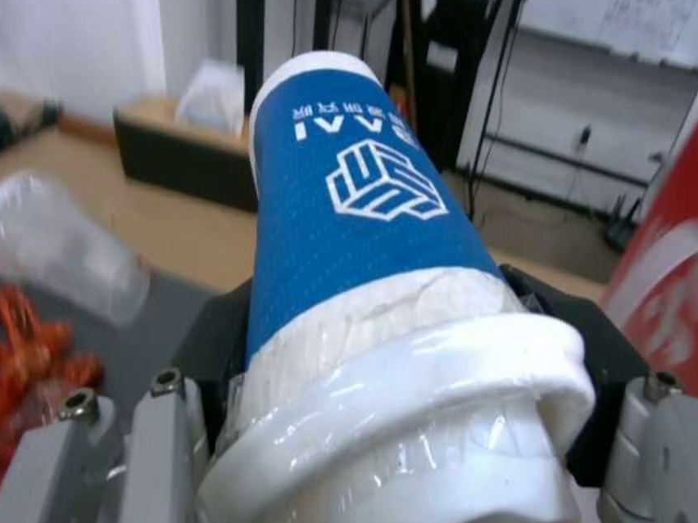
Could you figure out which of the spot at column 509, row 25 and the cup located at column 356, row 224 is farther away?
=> the spot at column 509, row 25
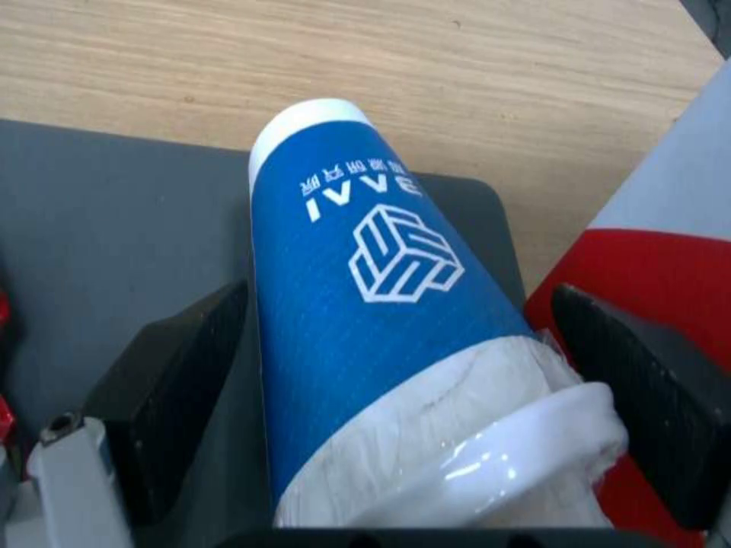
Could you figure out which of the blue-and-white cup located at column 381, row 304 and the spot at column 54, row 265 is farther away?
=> the spot at column 54, row 265
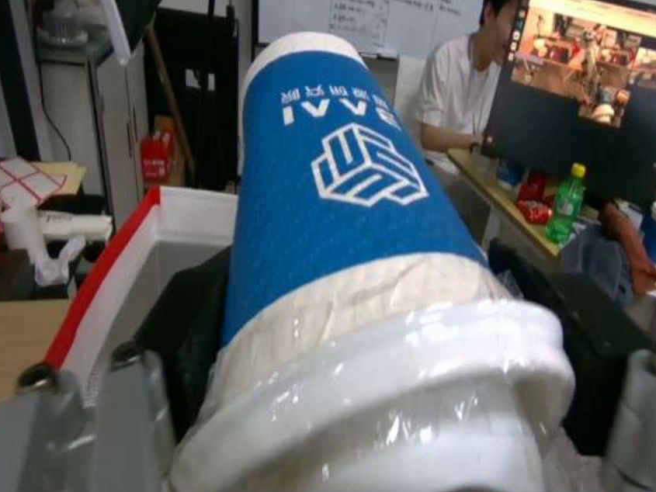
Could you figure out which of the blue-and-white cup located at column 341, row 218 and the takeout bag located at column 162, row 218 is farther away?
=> the takeout bag
